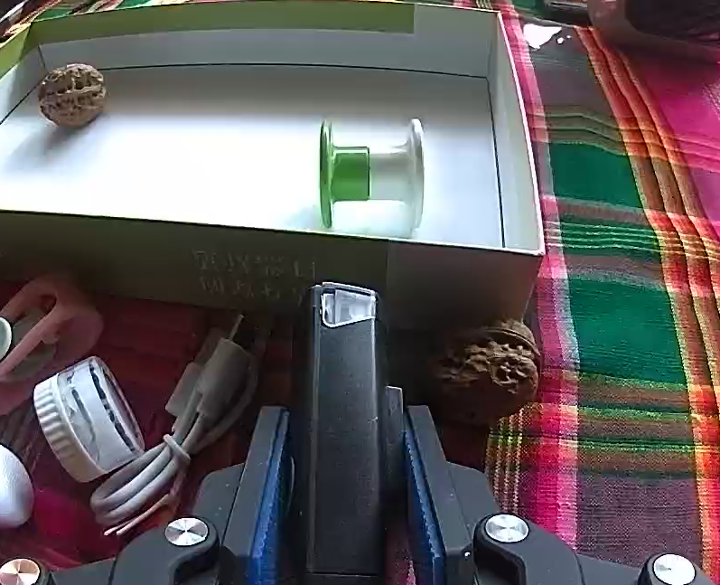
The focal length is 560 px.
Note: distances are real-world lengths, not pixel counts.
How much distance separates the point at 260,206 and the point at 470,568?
14.3cm

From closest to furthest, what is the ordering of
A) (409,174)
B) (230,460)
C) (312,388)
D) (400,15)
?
1. (312,388)
2. (230,460)
3. (409,174)
4. (400,15)

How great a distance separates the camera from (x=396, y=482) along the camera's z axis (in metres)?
0.100

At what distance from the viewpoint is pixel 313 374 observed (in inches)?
4.28

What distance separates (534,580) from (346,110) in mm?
197

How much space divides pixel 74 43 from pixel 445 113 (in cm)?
19.5

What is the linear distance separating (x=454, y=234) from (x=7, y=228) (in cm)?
14.0

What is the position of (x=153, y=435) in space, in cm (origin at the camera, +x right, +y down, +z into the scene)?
(-5.4, 3.7, 13.5)

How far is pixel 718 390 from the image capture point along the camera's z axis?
5.55 inches

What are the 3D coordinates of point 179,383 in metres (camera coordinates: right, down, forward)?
(-0.046, 0.024, 0.136)

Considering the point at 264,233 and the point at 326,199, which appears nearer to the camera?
the point at 264,233

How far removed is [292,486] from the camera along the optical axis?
0.099 meters

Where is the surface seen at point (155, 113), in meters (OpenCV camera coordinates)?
(-0.090, -0.079, 0.226)

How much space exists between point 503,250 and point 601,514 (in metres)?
0.070

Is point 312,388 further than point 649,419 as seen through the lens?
No

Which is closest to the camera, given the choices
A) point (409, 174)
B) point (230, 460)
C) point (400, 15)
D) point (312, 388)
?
point (312, 388)

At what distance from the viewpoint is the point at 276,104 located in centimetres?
22.7

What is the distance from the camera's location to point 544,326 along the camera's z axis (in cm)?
15.6

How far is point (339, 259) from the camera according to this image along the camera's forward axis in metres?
0.134

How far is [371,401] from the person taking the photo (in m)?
0.106

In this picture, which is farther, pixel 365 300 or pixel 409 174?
pixel 409 174

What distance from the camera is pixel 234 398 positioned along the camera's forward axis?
0.435 feet

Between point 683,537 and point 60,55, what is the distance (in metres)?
0.338
